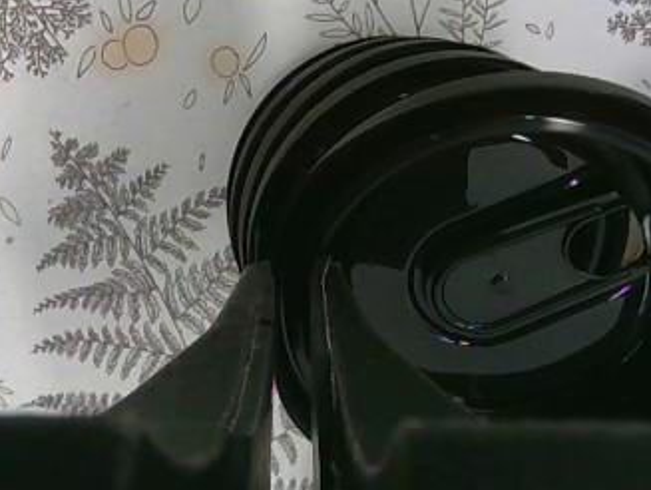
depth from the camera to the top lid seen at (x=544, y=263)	0.150 metres
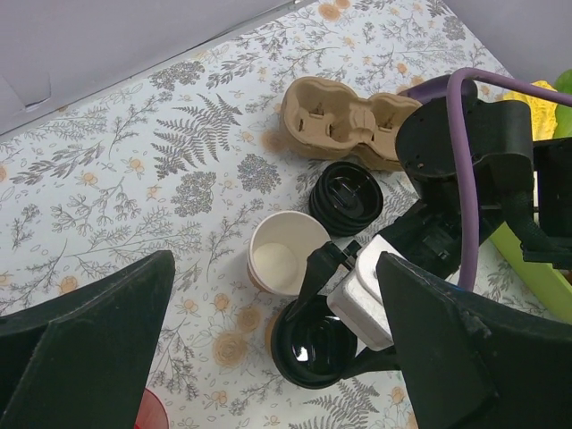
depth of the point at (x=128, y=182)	0.445 metres
